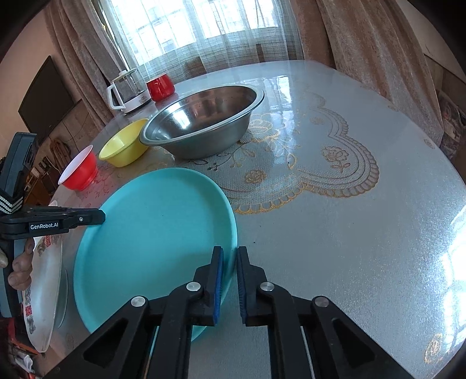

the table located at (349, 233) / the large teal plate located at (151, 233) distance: 178 mm
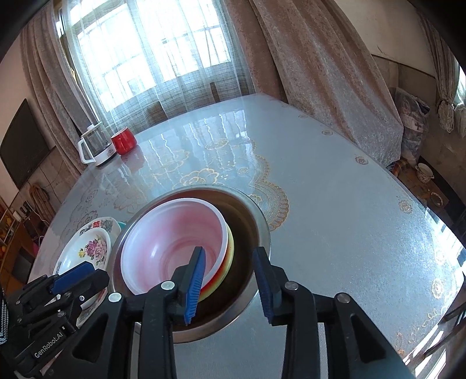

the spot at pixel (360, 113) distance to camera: 726 mm
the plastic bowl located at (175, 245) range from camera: 184 mm
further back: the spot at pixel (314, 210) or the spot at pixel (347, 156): The spot at pixel (347, 156)
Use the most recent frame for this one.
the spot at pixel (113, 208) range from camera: 346 mm
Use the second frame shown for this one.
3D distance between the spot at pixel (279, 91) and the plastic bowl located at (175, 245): 975 mm
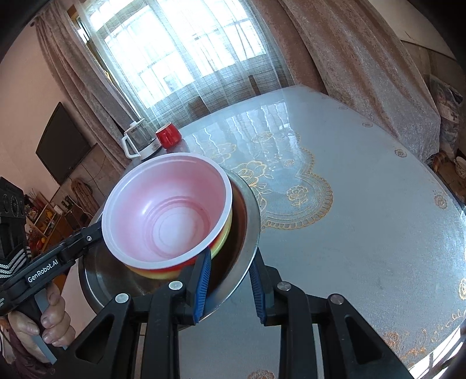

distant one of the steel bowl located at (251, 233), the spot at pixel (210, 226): The spot at pixel (210, 226)
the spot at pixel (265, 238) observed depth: 222 mm
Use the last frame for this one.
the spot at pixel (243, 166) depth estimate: 360 mm
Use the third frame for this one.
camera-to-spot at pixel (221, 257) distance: 123 mm
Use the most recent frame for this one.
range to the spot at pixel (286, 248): 201 mm
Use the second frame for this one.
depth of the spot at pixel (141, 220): 177 mm
